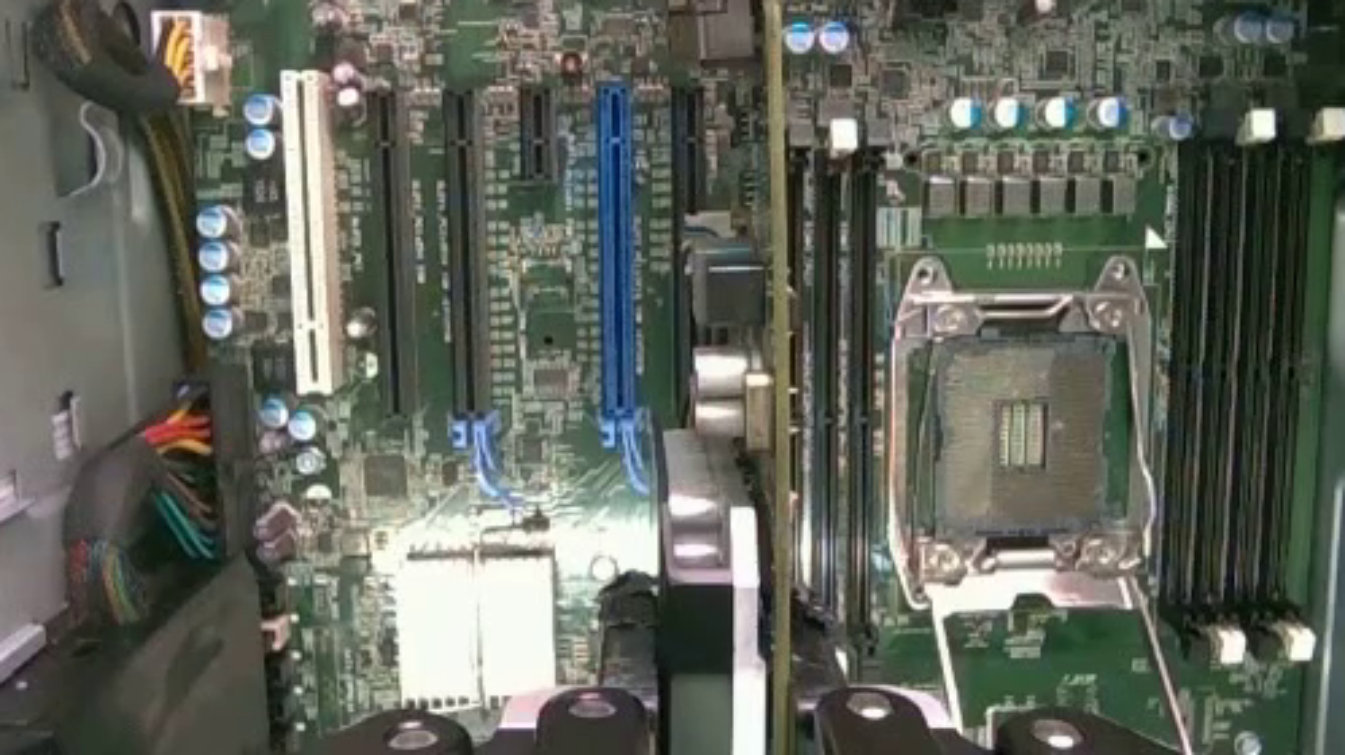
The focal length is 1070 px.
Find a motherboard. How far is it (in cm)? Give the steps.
Position in the image: (451, 136)
Edge pixels: (210, 277), (1319, 330)
Size in the image = √((1319 - 210)² + (330 - 277)²) = 1110 px
Real size ≈ 31.4 cm
Distance = focal length × real size / size in the image = 1070 × 31.4 / 1110 = 30.3 cm
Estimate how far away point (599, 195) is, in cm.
28.5
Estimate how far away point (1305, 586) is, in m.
0.314
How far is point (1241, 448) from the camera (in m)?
0.306
